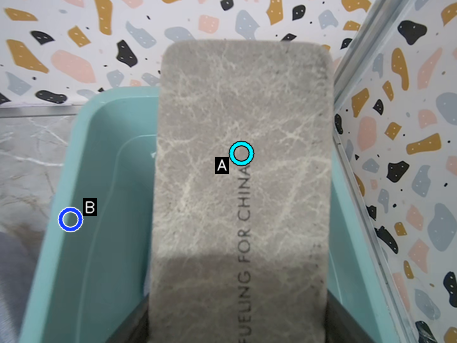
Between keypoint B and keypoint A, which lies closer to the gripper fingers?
Keypoint A is the closer one.
